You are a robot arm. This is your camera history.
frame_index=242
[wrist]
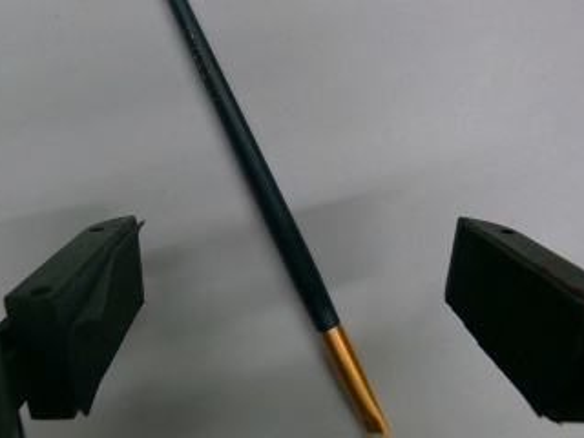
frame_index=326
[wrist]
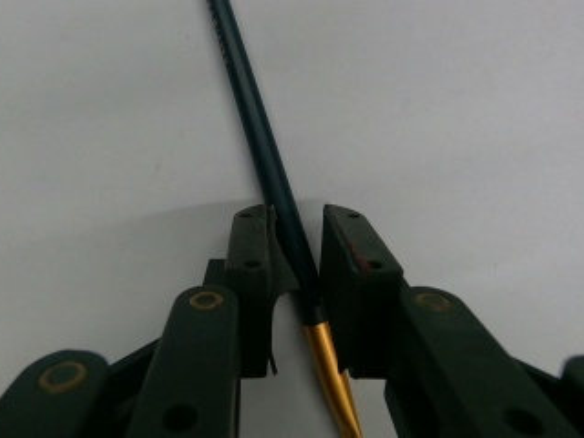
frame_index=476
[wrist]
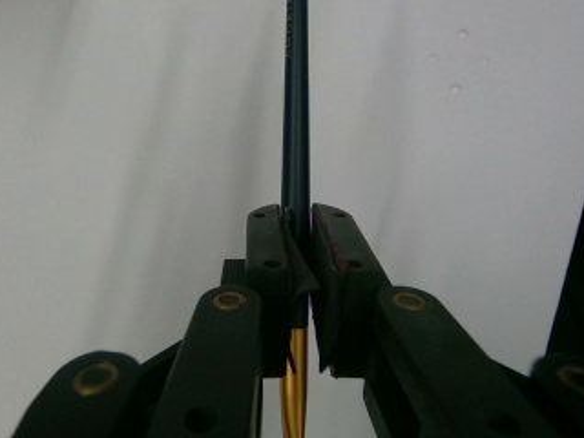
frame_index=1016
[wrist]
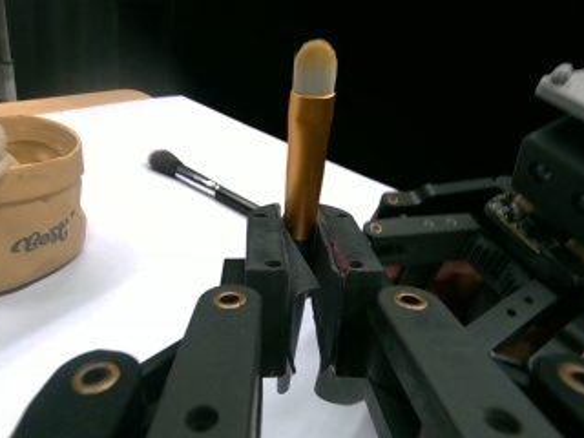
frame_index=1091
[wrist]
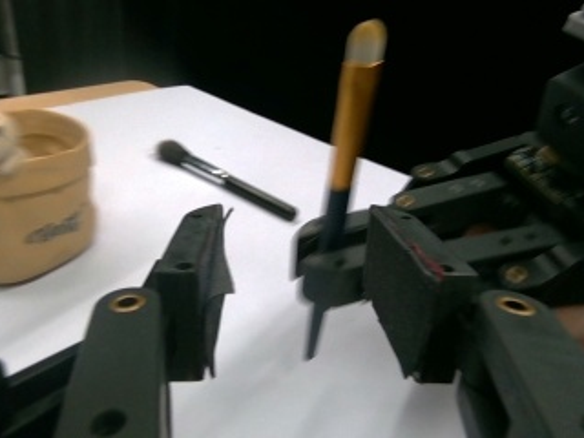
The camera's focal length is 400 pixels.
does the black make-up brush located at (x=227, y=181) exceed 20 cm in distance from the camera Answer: yes
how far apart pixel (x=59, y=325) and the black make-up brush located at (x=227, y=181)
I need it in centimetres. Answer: 18.6 cm
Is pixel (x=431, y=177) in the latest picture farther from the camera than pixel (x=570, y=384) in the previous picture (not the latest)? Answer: yes
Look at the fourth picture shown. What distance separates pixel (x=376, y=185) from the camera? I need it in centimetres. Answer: 46.7 cm
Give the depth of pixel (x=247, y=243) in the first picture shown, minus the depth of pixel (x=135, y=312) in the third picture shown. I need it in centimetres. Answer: -5.9 cm
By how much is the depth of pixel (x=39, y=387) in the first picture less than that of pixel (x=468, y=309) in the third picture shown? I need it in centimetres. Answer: 10.4 cm
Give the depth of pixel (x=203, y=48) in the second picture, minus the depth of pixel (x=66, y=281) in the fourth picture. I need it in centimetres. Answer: -12.3 cm
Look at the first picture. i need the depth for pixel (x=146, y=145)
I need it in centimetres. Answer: 10.9 cm
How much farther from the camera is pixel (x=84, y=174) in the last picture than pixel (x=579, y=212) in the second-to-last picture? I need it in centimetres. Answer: 8.1 cm
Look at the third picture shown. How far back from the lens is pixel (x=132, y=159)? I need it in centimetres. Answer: 17.8 cm
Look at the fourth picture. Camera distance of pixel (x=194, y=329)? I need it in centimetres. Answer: 6.2 cm
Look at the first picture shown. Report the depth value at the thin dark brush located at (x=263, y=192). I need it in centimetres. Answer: 11.6 cm
